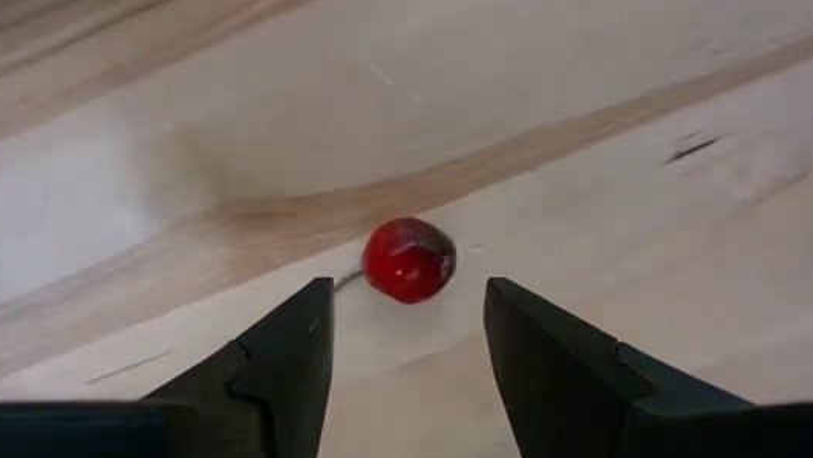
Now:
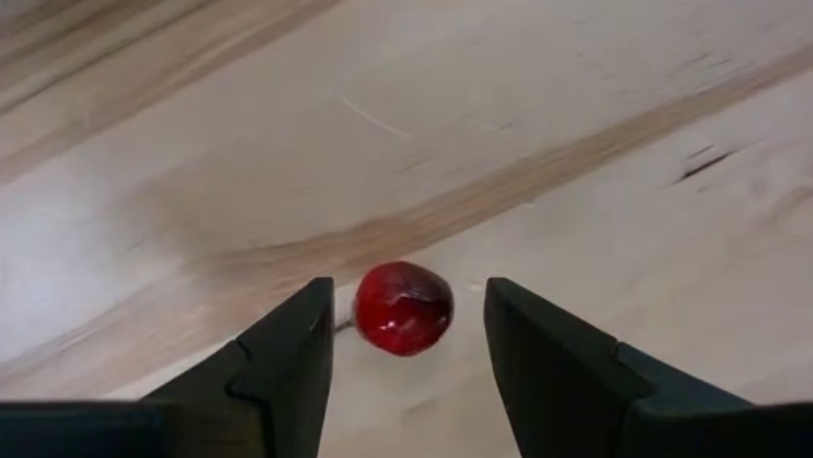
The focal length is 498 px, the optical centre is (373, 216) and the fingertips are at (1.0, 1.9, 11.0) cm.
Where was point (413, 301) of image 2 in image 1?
[421, 250]
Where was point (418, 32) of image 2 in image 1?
[439, 5]
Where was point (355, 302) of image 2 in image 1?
[366, 253]
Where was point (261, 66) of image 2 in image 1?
[294, 26]
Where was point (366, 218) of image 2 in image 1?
[380, 176]
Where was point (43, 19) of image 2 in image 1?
out of view
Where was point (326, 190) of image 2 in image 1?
[346, 147]
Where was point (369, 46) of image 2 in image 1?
[394, 15]
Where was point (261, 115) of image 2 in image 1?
[289, 73]
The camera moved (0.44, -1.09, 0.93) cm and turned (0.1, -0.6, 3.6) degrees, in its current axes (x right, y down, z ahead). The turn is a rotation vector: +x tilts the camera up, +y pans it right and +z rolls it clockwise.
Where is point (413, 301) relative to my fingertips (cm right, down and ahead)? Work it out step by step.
Match in image 1: (421, 250)
Lens distortion: small
Without the rotation = (421, 250) rotated by (-0.1, 0.6, -3.6) degrees = (428, 248)
Disparity in y = 248 - 301 = -53 px
Pixels from centre = 248 - 216 = 32 px
Depth = (focal length · move down - pixels from centre · move ahead) / disparity = (498 · (-1.09) - 32 · 0.93) / (-53) = (-542.82 - 29.76) / (-53) = -572.58 / (-53) = 10.8 cm
Right of the camera = (x - centre x) · depth / focal length = (413 - 373) · 10.8 / 498 = 0.9 cm
Down from the camera = (y - centre y) · depth / focal length = (301 - 216) · 10.8 / 498 = 1.8 cm
Offset = (right, down, depth) - fingertips = (0.9, 1.8, 10.8) - (1.0, 1.9, 11.0) = (-0.1, -0.1, -0.2) cm
Would closing now pinch that exact spot? yes
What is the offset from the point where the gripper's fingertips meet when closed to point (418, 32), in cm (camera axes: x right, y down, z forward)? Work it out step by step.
Match in image 1: (439, 5)
Lens distortion: small
Without the rotation = (439, 5) rotated by (-0.1, 0.6, -3.6) degrees = (431, 2)
Disparity in y = 2 - 32 = -30 px
Pixels from centre = 2 - 216 = -214 px
Depth = (focal length · move down - pixels from centre · move ahead) / disparity = (498 · (-1.09) - (-214) · 0.93) / (-30) = (-542.82 - (-199.02)) / (-30) = -343.8 / (-30) = 11.5 cm
Right of the camera = (x - centre x) · depth / focal length = (418 - 373) · 11.5 / 498 = 1.0 cm
Down from the camera = (y - centre y) · depth / focal length = (32 - 216) · 11.5 / 498 = -4.2 cm
Offset = (right, down, depth) - fingertips = (1.0, -4.2, 11.5) - (1.0, 1.9, 11.0) = (0.0, -6.1, 0.5) cm
Would closing now pinch that exact spot? no
